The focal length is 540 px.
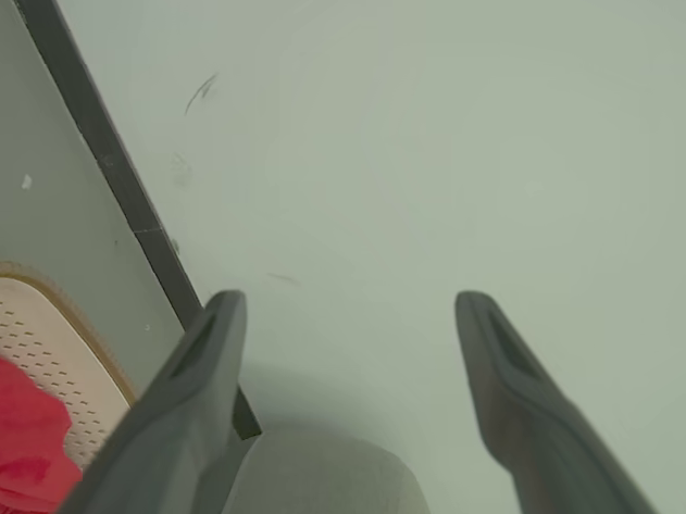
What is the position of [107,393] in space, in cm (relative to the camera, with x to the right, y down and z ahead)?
(-20.7, 12.0, 48.1)

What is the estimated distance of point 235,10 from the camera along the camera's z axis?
0.527m

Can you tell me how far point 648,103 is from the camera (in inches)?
19.63

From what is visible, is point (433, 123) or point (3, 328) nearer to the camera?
point (3, 328)

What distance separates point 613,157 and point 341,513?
0.487 metres

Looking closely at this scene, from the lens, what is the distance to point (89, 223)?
2.212ft

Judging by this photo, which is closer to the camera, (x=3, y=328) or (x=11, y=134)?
(x=3, y=328)

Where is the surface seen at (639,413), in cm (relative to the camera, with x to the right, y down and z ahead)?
(40.9, 21.6, 72.9)

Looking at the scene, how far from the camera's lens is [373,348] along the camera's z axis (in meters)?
0.777

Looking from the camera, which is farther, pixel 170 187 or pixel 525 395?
pixel 170 187

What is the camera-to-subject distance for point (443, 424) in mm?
846

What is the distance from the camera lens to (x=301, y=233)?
2.245ft

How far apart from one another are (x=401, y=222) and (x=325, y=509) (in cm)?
33.9

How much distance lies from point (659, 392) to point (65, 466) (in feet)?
2.290

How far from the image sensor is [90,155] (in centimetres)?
67.8

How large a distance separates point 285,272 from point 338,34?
0.327m

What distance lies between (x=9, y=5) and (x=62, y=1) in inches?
2.53

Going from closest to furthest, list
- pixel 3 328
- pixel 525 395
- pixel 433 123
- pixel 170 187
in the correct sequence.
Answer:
pixel 525 395 < pixel 3 328 < pixel 433 123 < pixel 170 187

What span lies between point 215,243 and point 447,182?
0.322m

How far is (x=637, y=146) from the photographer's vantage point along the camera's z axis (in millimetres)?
526

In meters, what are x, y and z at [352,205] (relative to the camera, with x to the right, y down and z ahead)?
(0.012, -0.062, 0.644)

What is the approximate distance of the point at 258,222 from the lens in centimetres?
68.7

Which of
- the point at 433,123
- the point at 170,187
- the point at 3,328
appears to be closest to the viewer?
the point at 3,328
